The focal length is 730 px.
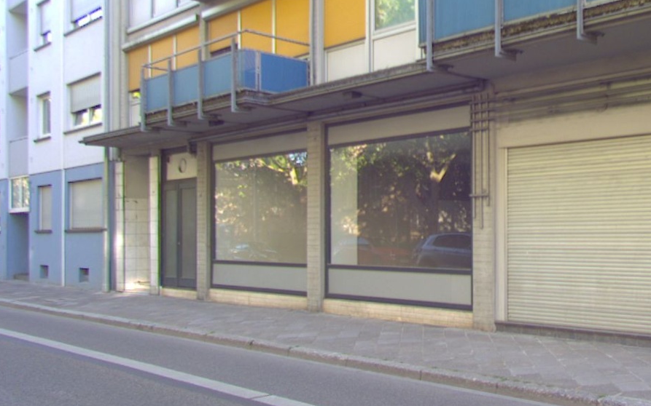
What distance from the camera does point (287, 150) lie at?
14395 mm

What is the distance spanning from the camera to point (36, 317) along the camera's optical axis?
16.5 meters

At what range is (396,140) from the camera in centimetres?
1187

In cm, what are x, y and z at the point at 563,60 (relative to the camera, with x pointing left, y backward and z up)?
(-306, -903, 180)

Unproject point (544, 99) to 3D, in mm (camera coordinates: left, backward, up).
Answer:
(-2953, -9501, 1368)

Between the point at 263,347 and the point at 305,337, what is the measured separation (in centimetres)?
64

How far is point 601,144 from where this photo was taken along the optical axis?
8899 millimetres

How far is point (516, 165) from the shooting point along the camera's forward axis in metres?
9.99

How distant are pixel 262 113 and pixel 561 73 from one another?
598 centimetres

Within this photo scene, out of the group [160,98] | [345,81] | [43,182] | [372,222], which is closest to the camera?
[345,81]

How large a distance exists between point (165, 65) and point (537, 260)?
11.5m

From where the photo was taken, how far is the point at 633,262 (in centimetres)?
849

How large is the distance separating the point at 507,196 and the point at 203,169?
8.31m

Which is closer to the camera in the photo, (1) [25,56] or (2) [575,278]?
(2) [575,278]

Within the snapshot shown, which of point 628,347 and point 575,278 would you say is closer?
point 628,347

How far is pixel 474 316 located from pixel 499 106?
300 cm

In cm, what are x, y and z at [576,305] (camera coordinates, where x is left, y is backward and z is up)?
(-328, -912, -131)

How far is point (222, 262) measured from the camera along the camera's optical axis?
16.6 m

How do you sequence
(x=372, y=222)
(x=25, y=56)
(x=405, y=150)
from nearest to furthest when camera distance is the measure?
1. (x=405, y=150)
2. (x=372, y=222)
3. (x=25, y=56)

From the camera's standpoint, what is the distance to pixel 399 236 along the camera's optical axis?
65.6 ft

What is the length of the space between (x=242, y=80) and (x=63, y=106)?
11776 mm

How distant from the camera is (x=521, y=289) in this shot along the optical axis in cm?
986

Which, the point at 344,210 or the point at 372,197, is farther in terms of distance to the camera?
the point at 372,197
